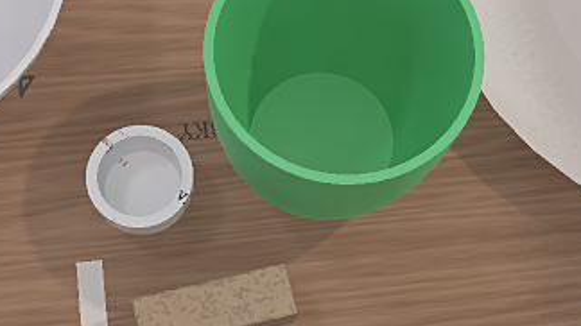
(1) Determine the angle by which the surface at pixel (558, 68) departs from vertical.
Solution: 72 degrees.
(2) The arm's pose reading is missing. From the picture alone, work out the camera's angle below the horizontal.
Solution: 72 degrees.
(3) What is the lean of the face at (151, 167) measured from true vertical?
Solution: 90 degrees.
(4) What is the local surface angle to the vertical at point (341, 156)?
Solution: 90 degrees.
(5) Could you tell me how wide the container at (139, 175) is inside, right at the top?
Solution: 3cm.
